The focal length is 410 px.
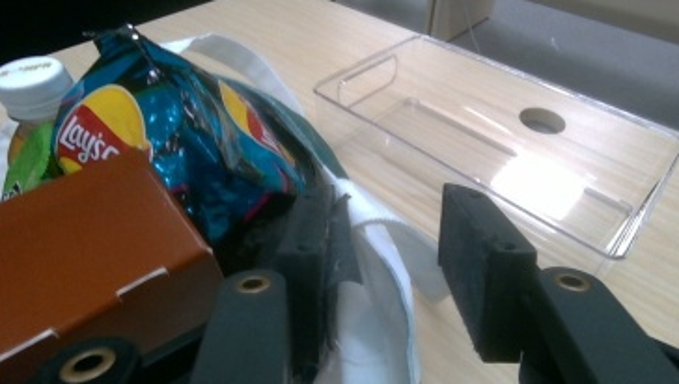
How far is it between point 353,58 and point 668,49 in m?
2.14

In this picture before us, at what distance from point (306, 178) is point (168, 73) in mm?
71

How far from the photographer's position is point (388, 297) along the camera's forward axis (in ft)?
0.42

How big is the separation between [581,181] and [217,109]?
351 millimetres

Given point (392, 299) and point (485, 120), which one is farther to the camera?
point (485, 120)

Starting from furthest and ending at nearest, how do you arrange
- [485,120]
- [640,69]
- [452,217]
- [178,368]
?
1. [640,69]
2. [485,120]
3. [452,217]
4. [178,368]

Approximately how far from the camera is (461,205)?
88 mm

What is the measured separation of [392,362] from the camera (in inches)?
4.80

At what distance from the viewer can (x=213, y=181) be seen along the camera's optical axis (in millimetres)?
162

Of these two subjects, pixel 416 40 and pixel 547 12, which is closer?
pixel 416 40

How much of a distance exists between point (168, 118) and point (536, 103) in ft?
1.43

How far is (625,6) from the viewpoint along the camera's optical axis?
4.209ft

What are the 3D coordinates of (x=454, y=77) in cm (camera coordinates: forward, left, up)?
(51.0, -14.6, 14.6)

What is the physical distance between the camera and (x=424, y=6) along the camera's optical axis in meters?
2.23

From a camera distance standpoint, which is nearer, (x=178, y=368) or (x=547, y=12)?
(x=178, y=368)

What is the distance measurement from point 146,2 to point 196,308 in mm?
1493

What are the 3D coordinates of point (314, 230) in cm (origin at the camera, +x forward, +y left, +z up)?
(8.2, 0.5, -0.8)

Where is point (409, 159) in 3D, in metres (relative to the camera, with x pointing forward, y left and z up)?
(0.399, -0.069, 0.032)

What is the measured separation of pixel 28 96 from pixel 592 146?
466 mm

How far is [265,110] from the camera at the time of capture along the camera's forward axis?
19.3cm

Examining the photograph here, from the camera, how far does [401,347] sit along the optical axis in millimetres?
124

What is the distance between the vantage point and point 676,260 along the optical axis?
315 millimetres

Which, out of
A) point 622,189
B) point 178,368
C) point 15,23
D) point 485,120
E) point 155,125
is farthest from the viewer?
point 15,23
